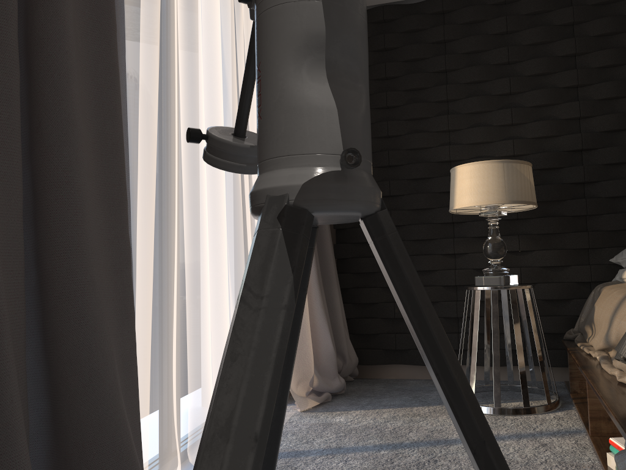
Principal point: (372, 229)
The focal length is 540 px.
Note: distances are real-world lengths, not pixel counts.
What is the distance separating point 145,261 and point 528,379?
2.62m

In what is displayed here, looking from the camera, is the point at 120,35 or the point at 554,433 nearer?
the point at 120,35

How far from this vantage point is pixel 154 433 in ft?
4.91

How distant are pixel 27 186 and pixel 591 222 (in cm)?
301

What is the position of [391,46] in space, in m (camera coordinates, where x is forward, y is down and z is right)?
(3.60, -1.22, 0.13)

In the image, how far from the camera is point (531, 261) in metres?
3.30

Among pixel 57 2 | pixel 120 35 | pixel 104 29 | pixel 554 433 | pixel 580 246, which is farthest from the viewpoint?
pixel 580 246

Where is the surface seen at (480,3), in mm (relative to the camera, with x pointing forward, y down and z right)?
(3497, -1466, 708)

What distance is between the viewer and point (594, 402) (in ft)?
6.96

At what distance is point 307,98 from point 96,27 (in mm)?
863

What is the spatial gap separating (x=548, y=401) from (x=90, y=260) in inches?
90.2

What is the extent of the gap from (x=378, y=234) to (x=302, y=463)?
1.82 meters

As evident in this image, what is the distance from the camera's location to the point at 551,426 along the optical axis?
92.6 inches

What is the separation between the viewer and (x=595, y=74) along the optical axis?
3274mm

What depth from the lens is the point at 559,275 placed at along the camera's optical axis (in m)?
3.26

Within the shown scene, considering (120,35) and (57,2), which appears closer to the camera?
(57,2)

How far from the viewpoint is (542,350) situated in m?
2.86

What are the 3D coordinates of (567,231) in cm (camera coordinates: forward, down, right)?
(325, 1, 118)

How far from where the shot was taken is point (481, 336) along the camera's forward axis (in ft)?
11.0

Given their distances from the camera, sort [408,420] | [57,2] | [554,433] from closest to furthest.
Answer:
[57,2] → [554,433] → [408,420]

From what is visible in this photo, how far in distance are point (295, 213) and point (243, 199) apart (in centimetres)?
193

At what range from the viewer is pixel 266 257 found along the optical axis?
0.35 meters

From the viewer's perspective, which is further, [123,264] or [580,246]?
[580,246]
